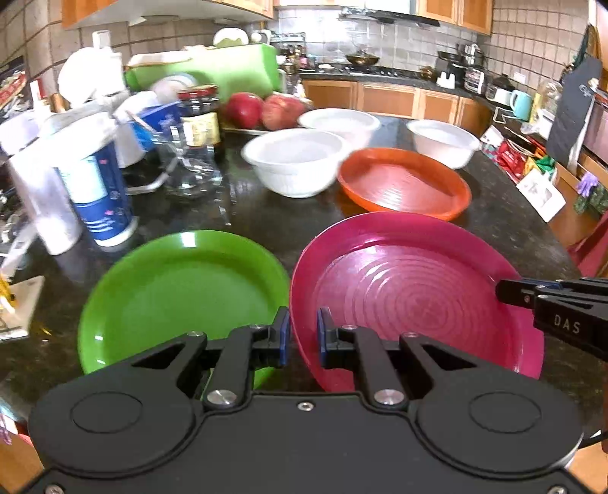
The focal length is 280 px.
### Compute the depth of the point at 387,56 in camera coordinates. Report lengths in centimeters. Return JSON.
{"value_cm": 251.8}

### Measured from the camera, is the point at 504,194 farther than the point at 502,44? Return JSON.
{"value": false}

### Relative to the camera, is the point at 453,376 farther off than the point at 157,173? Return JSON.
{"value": false}

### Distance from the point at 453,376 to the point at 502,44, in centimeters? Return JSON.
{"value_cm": 328.8}

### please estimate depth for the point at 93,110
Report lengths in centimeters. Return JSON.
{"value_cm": 33.1}

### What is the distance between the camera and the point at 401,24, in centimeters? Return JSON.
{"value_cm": 221.7}

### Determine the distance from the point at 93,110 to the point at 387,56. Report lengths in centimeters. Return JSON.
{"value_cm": 314.8}

